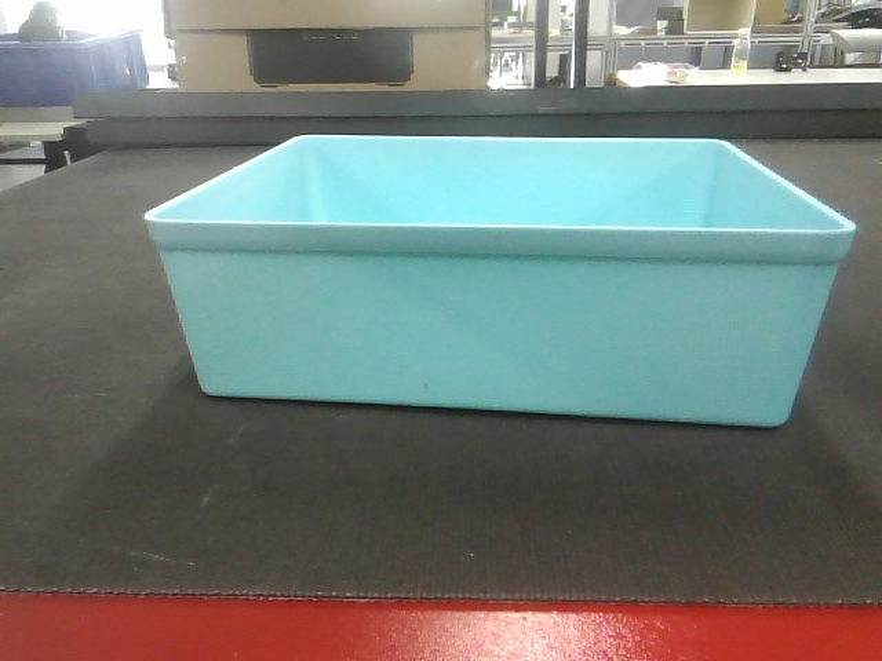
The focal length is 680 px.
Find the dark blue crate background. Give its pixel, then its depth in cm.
(32, 72), 169.5 cm
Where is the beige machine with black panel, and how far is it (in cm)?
(218, 44), 104.8 cm
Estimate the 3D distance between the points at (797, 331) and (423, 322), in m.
0.169
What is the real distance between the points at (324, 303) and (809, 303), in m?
0.220
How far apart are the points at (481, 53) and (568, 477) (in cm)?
88.2
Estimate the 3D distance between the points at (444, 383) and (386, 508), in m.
0.079
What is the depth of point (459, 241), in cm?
30.3
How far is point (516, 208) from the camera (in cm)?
52.6
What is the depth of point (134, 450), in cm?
32.5
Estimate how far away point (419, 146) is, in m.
0.522
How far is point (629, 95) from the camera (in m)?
1.014
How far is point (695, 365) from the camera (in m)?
0.316
